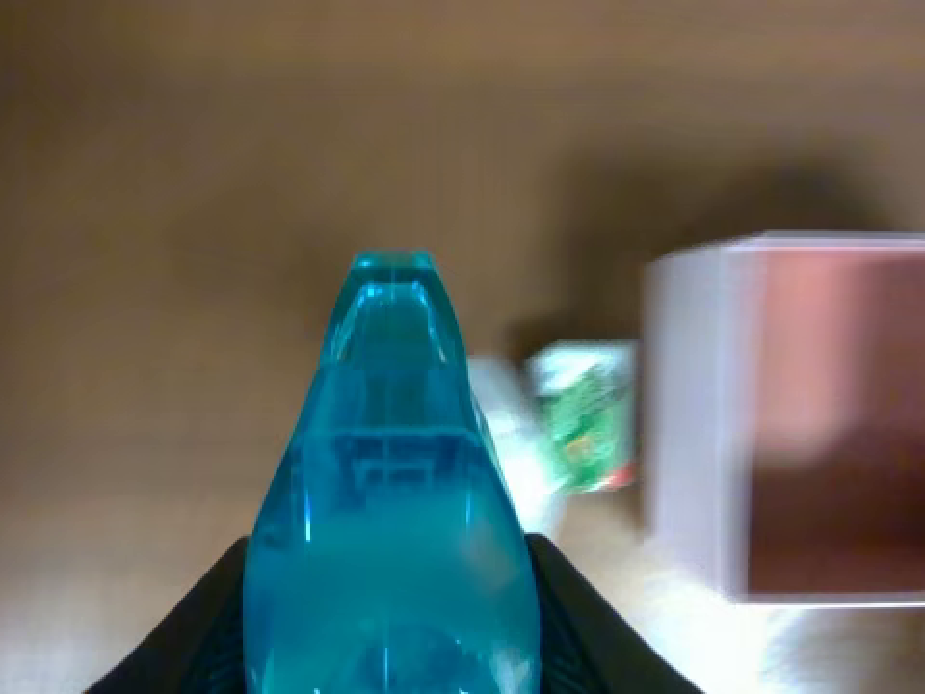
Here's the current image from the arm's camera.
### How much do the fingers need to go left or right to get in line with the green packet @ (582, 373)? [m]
right: 0.112

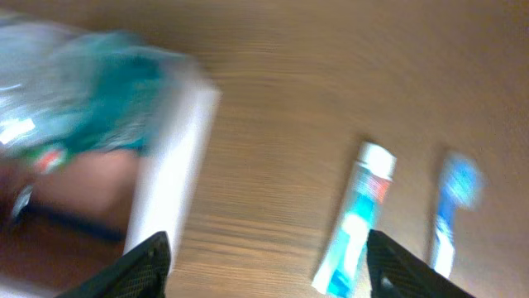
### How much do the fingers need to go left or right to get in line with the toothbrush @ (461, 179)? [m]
right: 0.191

